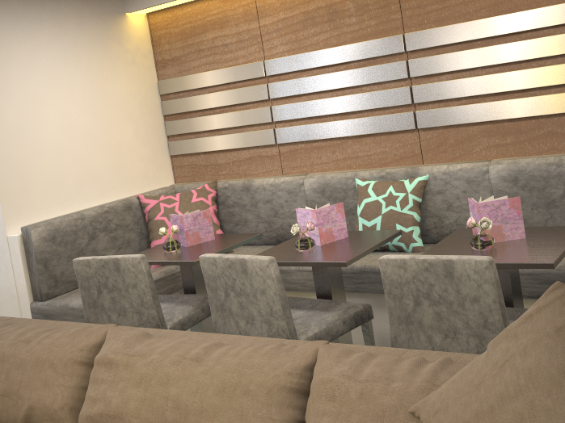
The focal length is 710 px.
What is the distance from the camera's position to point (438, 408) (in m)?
1.45

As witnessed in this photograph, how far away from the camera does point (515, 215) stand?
8.72ft

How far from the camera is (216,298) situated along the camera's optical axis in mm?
2783

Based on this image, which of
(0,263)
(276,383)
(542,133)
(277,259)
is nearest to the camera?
(276,383)

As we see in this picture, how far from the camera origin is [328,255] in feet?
9.49

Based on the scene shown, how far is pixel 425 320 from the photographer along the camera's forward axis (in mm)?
2276

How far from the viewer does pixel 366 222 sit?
3.63 meters

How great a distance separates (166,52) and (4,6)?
1.11m

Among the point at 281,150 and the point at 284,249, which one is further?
the point at 281,150

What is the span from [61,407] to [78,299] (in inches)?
58.4

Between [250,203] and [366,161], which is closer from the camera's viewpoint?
[366,161]

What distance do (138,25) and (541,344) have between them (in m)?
3.83

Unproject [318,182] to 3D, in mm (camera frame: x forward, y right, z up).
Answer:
(3928, 200, 163)

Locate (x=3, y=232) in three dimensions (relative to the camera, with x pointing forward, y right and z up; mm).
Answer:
(3756, -1447, -104)

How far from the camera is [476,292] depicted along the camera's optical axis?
2139 millimetres

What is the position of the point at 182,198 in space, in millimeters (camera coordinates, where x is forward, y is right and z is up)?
(4224, -589, 81)

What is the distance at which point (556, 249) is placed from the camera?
2.45m

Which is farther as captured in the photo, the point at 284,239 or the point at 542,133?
the point at 284,239

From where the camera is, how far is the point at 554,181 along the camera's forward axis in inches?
127

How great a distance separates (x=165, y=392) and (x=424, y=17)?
7.85ft

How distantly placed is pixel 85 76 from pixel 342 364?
2.98 meters

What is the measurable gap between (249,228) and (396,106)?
1.16m

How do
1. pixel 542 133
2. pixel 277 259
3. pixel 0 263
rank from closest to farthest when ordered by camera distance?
pixel 277 259 < pixel 542 133 < pixel 0 263
